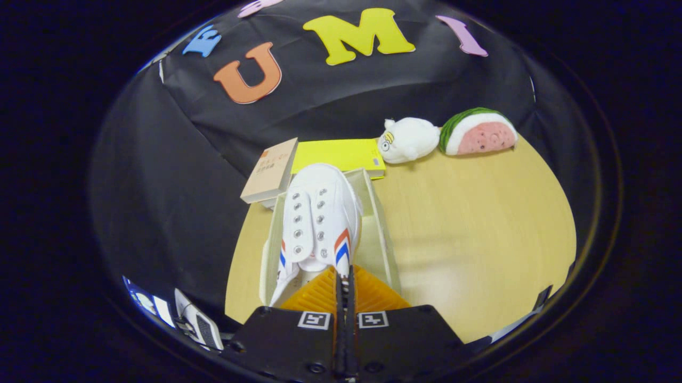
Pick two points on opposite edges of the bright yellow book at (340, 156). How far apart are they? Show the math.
True size ≈ 26.6 cm
Edge pixels: (295, 154), (382, 159)
Apparent size = √((382 - 295)² + (159 - 154)²) = 87 px
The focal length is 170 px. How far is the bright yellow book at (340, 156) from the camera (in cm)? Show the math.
Distance from the camera = focal length × true size / apparent size = 170 × 26.6 / 87 = 52.0 cm
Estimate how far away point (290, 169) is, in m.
0.515
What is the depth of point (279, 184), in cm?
45.0
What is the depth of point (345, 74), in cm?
47.9
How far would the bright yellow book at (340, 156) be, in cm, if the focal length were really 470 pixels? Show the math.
Distance from the camera = focal length × true size / apparent size = 470 × 26.6 / 87 = 143.7 cm
